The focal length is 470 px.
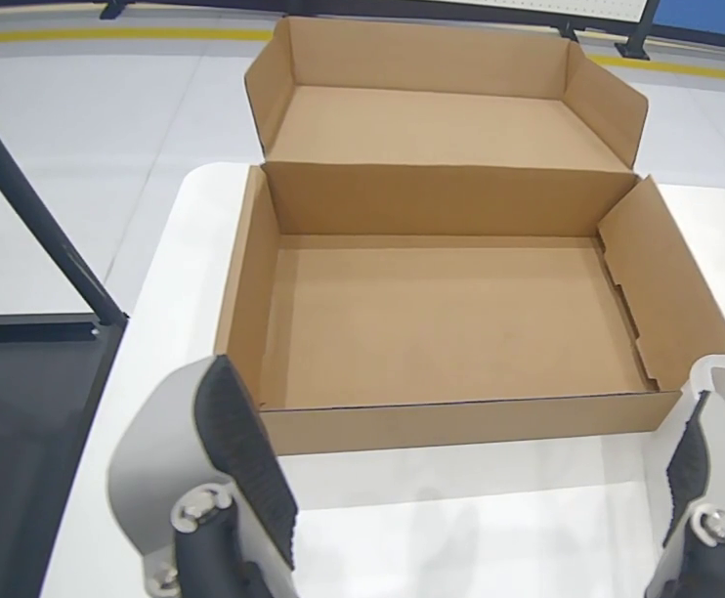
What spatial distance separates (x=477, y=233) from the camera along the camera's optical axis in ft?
1.412

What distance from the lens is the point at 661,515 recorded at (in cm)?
26.0

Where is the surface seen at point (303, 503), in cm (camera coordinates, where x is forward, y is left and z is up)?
(28.3, 3.8, -12.6)

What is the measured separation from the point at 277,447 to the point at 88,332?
1.380ft

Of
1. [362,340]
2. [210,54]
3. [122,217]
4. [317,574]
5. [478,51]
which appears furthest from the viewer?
[210,54]

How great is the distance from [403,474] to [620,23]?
2.309 meters

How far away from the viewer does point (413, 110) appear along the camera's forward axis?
0.497 m

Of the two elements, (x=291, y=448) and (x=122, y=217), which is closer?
(x=291, y=448)

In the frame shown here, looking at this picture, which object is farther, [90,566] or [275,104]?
[275,104]

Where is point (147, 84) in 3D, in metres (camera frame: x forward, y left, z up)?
(1.774, 0.717, 0.712)

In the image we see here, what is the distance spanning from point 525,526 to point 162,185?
1.426m

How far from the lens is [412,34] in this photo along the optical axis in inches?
20.84

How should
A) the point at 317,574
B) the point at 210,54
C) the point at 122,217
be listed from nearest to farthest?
the point at 317,574
the point at 122,217
the point at 210,54

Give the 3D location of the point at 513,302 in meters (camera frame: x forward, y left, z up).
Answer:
(0.382, -0.125, -0.002)

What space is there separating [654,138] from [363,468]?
1861 mm

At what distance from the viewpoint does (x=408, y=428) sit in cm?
27.8

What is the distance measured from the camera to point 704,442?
0.084 m

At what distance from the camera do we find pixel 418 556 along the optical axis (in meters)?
0.257

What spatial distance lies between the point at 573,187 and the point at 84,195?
1404 mm

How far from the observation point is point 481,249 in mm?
423

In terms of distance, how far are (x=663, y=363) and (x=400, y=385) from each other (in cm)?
19.8

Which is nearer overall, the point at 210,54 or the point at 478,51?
the point at 478,51

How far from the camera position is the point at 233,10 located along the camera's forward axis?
6.528ft
